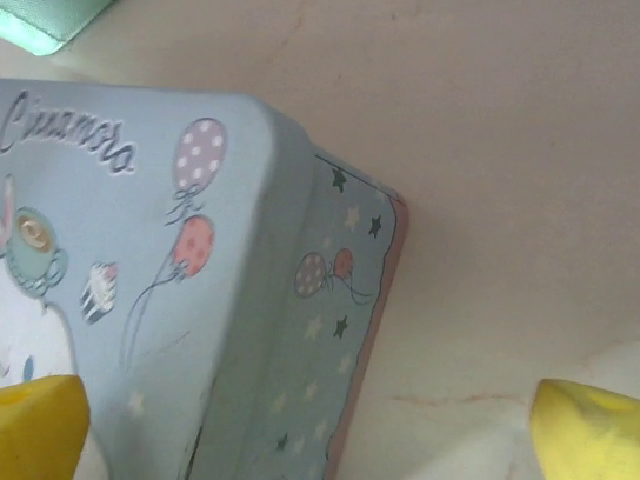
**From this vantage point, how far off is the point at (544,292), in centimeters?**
12.8cm

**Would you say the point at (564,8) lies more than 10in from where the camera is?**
no

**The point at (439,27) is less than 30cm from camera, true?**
yes

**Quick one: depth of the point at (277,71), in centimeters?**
19.3cm

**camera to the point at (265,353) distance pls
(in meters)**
0.101m

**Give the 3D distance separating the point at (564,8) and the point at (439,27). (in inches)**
1.5in

